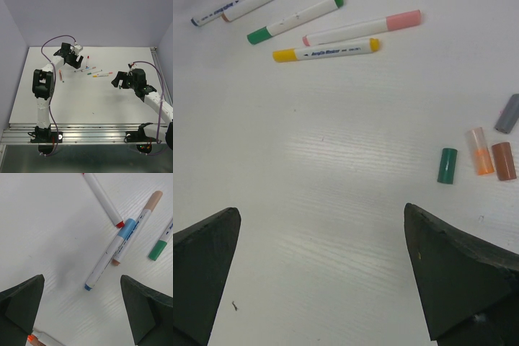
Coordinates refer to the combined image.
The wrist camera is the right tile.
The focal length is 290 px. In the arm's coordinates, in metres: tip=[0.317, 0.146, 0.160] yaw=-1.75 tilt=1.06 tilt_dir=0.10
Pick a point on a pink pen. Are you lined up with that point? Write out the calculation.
Pink pen: at (362, 27)
Where the gripper would land, going straight down: (386, 210)
Error right in the picture ≈ -0.014 m
Error up in the picture ≈ 0.177 m
Picture right, in the arm's axes = (cos(yaw), sin(yaw)) = (cos(-1.75), sin(-1.75)) = (-0.178, -0.984)
Picture up, in the arm's axes = (-sin(yaw), cos(yaw)) = (0.984, -0.178)
Move = error right * picture right + error up * picture up = -0.014 * (-0.178, -0.984) + 0.177 * (0.984, -0.178) = (0.177, -0.018) m
Target = tip + move = (0.317, 0.146) + (0.177, -0.018) = (0.494, 0.128) m
Length of the move = sqrt(0.177^2 + (-0.018)^2) = 0.178 m
Lined up (within 0.02 m)? 0.178 >= 0.02, so no
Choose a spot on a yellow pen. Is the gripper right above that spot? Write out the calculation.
Yellow pen: at (326, 50)
Where the gripper would land, going straight down: (386, 210)
Error right in the picture ≈ -0.054 m
Error up in the picture ≈ 0.163 m
Picture right, in the arm's axes = (cos(yaw), sin(yaw)) = (cos(-1.75), sin(-1.75)) = (-0.178, -0.984)
Picture up, in the arm's axes = (-sin(yaw), cos(yaw)) = (0.984, -0.178)
Move = error right * picture right + error up * picture up = -0.054 * (-0.178, -0.984) + 0.163 * (0.984, -0.178) = (0.170, 0.024) m
Target = tip + move = (0.317, 0.146) + (0.170, 0.024) = (0.487, 0.170) m
Length of the move = sqrt(0.170^2 + 0.024^2) = 0.172 m
Lined up (within 0.02 m)? 0.172 >= 0.02, so no
